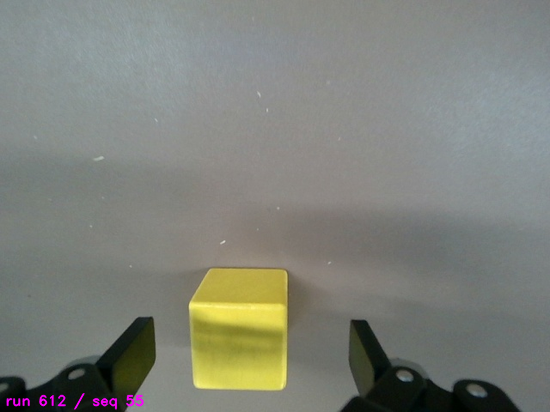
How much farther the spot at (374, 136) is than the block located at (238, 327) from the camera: 3.0 cm.
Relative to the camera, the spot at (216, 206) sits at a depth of 20.8 cm.
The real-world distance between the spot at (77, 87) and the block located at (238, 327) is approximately 16.7 cm.
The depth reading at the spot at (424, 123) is 19.5 cm.
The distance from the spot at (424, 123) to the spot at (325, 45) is 7.3 cm.
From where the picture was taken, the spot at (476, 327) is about 21.9 cm away.
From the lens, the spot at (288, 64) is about 19.0 cm away.
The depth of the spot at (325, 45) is 18.8 cm.
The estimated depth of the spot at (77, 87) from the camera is 19.6 cm.
